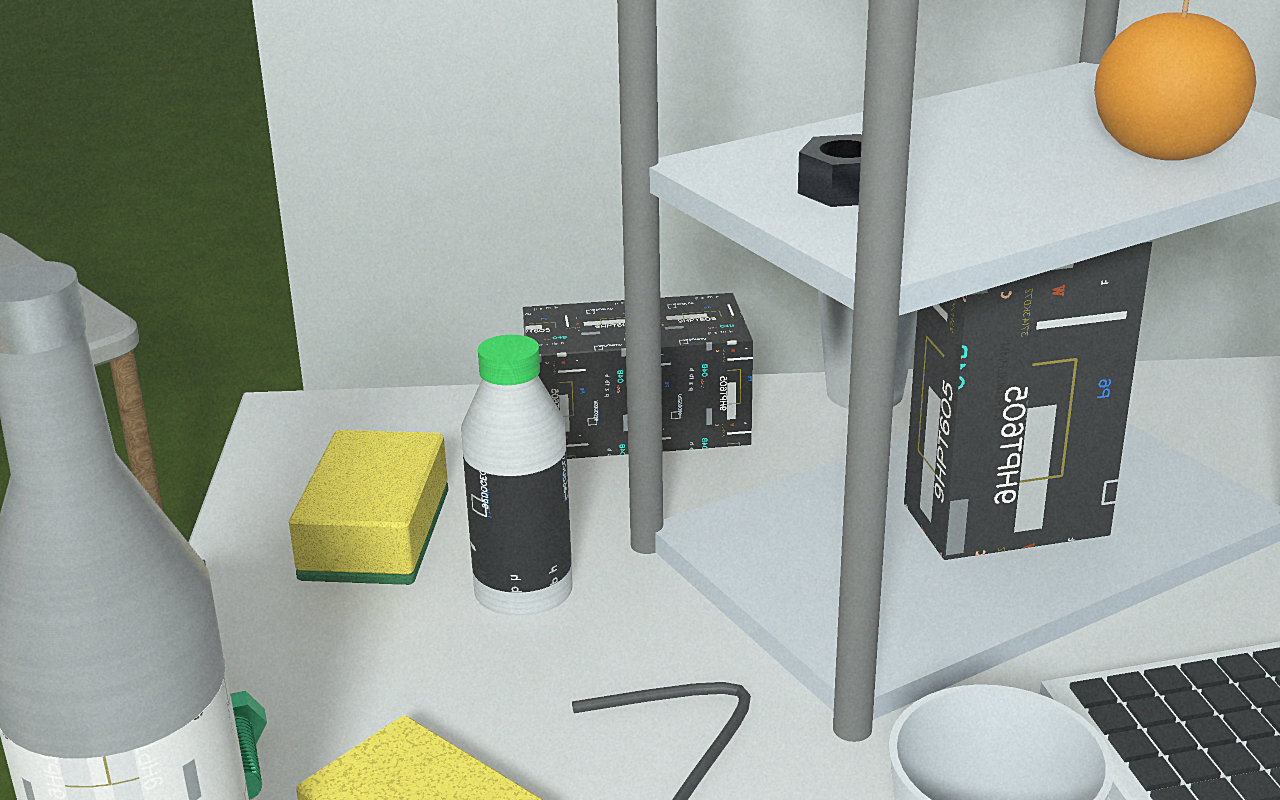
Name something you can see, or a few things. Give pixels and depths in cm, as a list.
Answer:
- sponge [370, 507]: 86.0 cm
- nut [831, 169]: 72.3 cm

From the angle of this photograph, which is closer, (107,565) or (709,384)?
(107,565)

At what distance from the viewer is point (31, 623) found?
50.2 centimetres

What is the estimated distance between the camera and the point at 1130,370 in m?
0.821

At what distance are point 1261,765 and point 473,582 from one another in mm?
395

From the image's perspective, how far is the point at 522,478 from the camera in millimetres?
798

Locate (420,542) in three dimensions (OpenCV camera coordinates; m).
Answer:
(-0.119, 0.077, 0.876)

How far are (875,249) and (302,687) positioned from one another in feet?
1.187

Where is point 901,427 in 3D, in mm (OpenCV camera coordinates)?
(163, 17, 1005)

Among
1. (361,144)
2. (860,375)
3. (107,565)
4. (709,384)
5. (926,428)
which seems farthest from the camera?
(361,144)

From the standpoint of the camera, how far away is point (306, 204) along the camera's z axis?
4.148 feet

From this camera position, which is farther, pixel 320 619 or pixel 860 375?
pixel 320 619

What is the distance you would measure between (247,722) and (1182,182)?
49.9cm

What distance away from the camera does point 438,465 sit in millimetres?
917

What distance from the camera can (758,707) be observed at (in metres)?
0.769

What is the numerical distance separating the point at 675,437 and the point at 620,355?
6.7cm

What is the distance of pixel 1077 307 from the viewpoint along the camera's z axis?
0.796 meters

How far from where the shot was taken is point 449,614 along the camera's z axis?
840 mm
